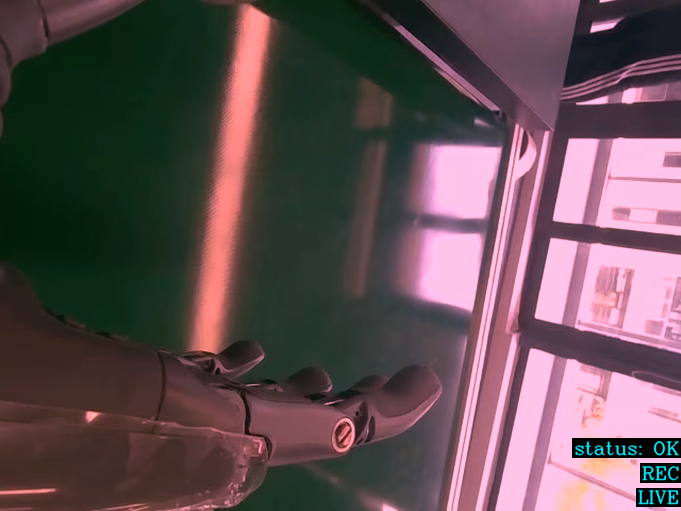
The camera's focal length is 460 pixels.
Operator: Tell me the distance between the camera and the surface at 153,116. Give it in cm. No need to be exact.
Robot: The surface at 153,116 sits about 27 centimetres away.
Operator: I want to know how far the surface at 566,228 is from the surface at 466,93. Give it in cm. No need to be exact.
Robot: My estimate is 198 centimetres.
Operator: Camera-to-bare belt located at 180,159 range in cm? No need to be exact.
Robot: Estimated at 29 centimetres.
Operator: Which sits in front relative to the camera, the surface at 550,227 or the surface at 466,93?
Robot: The surface at 466,93, by the look of it.
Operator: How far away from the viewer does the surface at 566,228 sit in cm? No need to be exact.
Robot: The depth is 228 centimetres.
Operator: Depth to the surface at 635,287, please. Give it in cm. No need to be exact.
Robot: I'd say 214 centimetres.
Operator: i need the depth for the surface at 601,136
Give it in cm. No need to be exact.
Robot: The depth is 218 centimetres.
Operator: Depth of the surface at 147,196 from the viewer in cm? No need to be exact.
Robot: It's about 28 centimetres away.
